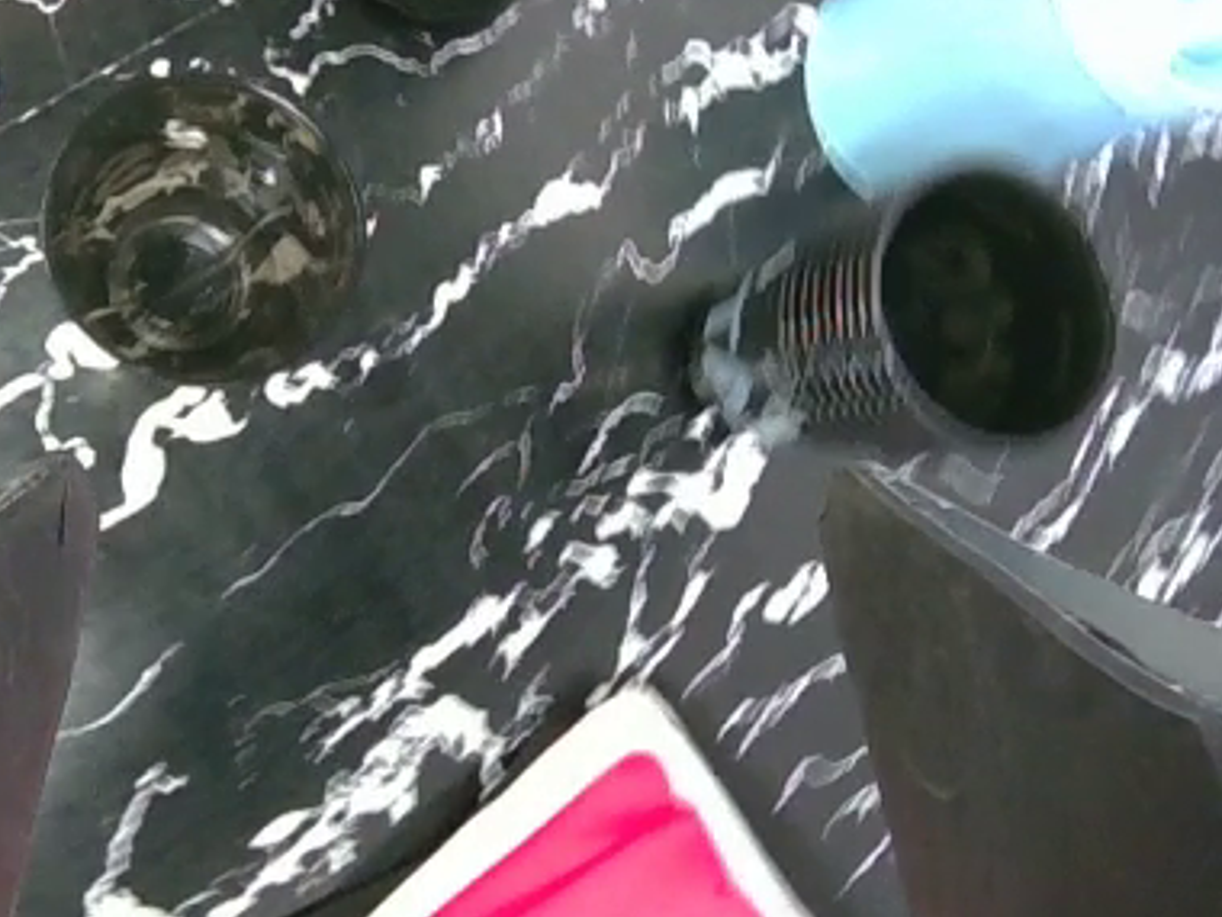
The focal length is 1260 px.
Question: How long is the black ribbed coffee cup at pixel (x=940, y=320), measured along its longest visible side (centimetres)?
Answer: 13.5 cm

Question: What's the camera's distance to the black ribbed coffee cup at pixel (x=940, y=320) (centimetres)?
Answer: 43.8 cm

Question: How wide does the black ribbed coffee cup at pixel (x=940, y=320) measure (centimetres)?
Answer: 7.2 cm

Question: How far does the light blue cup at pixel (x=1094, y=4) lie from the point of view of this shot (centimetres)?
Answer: 38.8 cm

